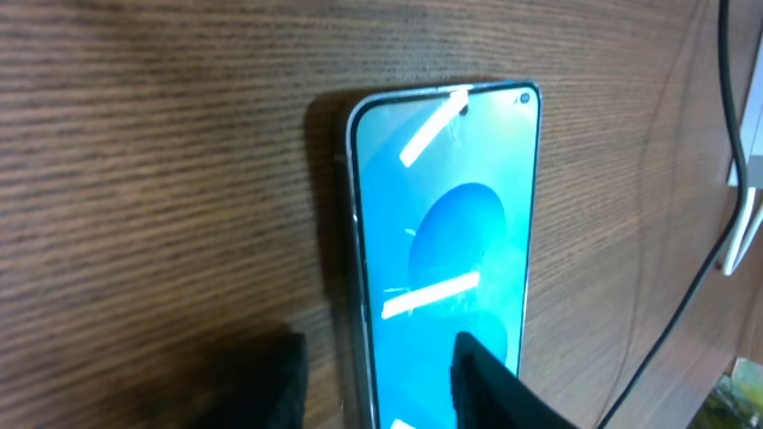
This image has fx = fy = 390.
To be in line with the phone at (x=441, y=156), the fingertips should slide 0.6 inches right.
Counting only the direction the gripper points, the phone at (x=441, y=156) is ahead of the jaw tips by 1.0 inches.
